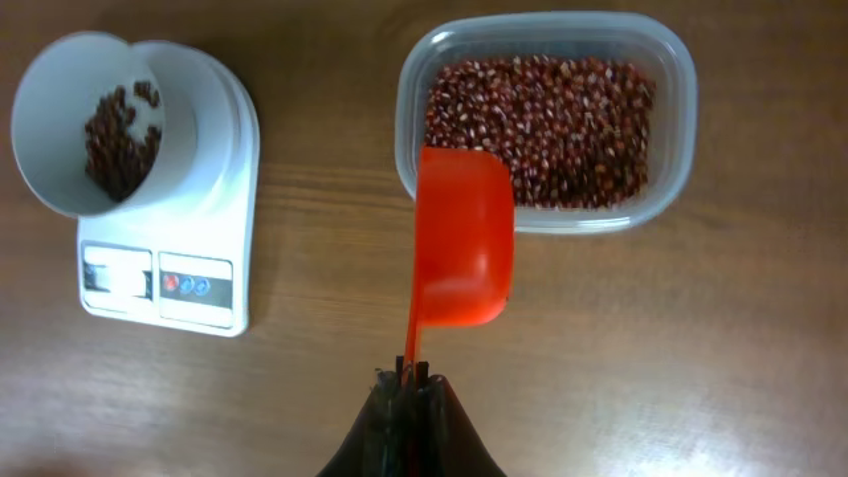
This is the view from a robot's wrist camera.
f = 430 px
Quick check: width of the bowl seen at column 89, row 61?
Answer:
120 millimeters.
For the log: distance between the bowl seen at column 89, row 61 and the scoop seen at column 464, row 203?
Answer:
327 millimeters.
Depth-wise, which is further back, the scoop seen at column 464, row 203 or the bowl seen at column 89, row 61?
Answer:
The bowl.
